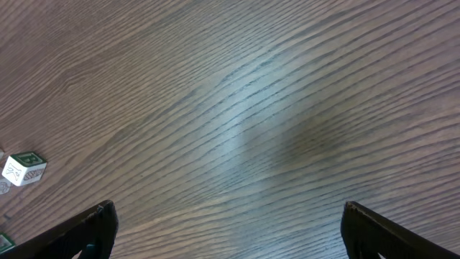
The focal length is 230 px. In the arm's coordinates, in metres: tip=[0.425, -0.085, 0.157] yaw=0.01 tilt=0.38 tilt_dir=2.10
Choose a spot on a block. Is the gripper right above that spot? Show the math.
Block: pixel (26, 165)
Where the gripper would land: (257, 145)
Offset right in the image: about -0.290 m
Offset up in the image: about -0.034 m
Image right, in the arm's axes = (cos(yaw), sin(yaw)) = (cos(0.01), sin(0.01)) = (1.000, 0.010)
Image up, in the arm's axes = (-sin(yaw), cos(yaw)) = (-0.010, 1.000)
Move = offset right * image right + offset up * image up = -0.290 * (1.000, 0.010) + (-0.034) * (-0.010, 1.000) = (-0.290, -0.037) m
Target = tip + move = (0.425, -0.085) + (-0.290, -0.037) = (0.135, -0.122) m
Distance to move = sqrt((-0.290)^2 + (-0.037)^2) = 0.292 m
Lined up (within 0.02 m)? 0.292 >= 0.02, so no
